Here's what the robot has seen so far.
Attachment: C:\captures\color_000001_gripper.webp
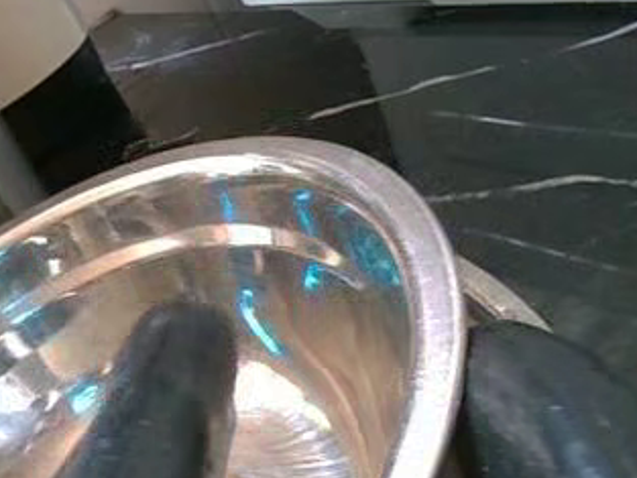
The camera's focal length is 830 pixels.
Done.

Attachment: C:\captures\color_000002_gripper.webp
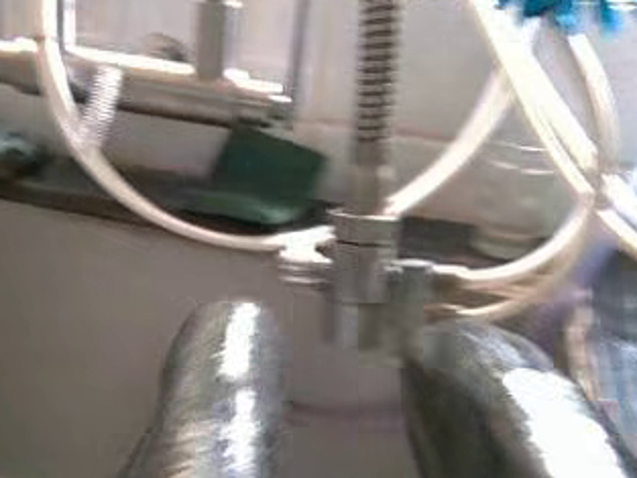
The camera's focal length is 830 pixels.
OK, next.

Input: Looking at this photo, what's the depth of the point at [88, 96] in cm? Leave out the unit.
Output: 45.2
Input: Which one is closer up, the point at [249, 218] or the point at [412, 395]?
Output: point at [412, 395]
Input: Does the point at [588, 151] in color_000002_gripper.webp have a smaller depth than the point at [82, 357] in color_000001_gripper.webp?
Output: nope
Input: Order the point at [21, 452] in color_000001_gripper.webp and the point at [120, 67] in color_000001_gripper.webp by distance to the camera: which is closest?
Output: point at [21, 452] in color_000001_gripper.webp
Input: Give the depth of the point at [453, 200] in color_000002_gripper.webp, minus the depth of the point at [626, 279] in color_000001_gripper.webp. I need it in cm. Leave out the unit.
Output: 28.0
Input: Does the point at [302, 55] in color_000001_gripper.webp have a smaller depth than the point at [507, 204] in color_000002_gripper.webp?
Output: yep
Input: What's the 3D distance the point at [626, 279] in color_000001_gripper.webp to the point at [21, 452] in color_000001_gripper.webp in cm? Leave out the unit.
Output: 13.5
